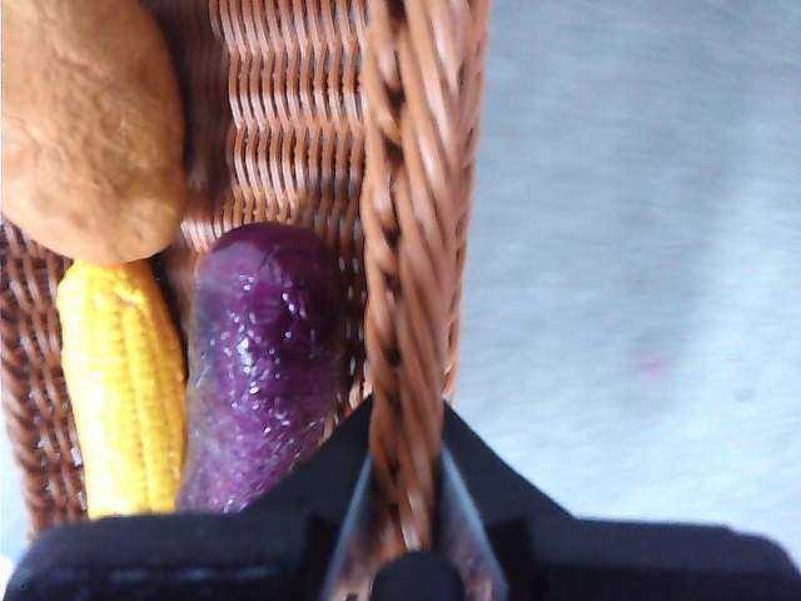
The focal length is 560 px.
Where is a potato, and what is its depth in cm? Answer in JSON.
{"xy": [80, 125], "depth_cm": 16.4}
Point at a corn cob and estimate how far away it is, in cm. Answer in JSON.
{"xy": [119, 388], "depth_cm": 19.5}
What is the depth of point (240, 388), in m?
0.143
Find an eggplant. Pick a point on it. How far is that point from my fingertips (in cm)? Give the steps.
Where the fingertips would meet: at (409, 407), depth ≈ 13.4 cm
Eggplant: at (262, 363), depth ≈ 13.9 cm
Forward = object depth − fingertip depth = 13.9 − 13.4 = 0.5 cm
Right of the fingertips ≈ -3.6 cm
Down from the fingertips ≈ -1.0 cm
Distance = √(forward² + right² + down²) = √(0.5² + (-3.6)² + (-1.0)²) = 3.8 cm
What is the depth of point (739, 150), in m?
0.219
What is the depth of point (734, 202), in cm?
22.3
